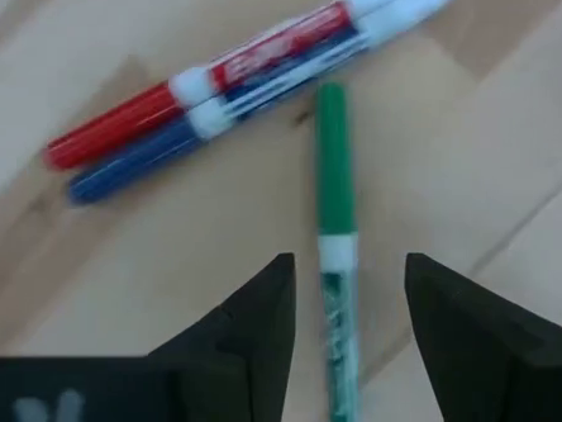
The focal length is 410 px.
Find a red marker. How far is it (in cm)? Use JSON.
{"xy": [160, 105], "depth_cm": 12.7}
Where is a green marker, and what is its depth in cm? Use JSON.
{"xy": [333, 164], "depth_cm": 12.7}
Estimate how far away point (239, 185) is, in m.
0.137
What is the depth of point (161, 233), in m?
0.137
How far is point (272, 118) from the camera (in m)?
0.136
